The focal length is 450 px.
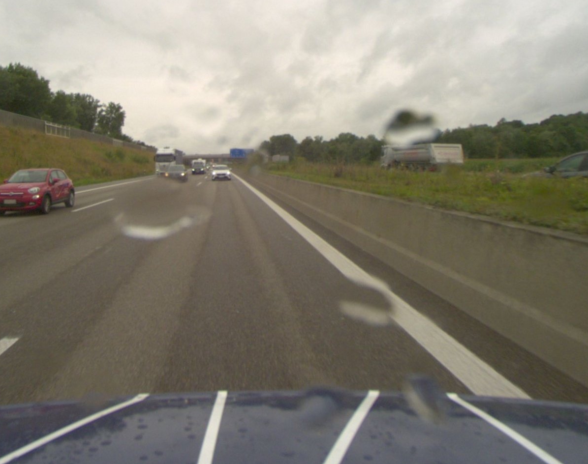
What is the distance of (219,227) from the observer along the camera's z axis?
11.6 metres

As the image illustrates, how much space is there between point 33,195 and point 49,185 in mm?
946

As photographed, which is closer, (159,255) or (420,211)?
(420,211)

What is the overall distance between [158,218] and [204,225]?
7.99 feet

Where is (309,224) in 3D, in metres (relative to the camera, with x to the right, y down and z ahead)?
(0.31, -0.22, 11.85)

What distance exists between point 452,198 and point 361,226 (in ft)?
6.79

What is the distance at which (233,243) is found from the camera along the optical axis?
31.2 feet

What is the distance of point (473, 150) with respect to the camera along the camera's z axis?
3559 cm

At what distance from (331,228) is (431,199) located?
2.10 m

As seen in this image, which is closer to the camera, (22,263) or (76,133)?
(22,263)

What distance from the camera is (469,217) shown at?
6.16 metres

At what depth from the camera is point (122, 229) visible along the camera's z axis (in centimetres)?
1143

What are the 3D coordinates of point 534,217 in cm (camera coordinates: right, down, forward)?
(306, -25, 649)

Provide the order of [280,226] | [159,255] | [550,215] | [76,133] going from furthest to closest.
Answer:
[76,133]
[280,226]
[159,255]
[550,215]

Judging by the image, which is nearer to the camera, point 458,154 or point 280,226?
point 280,226

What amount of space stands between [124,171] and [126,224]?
199ft

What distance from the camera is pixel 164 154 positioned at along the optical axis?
5833cm

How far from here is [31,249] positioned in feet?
28.6

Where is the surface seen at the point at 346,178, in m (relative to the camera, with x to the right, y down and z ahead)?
(1.76, -1.98, 16.60)

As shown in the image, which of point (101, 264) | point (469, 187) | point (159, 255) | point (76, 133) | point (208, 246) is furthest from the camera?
point (76, 133)

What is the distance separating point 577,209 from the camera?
662 cm

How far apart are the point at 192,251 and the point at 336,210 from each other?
3.30 m

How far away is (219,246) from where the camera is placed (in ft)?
29.1
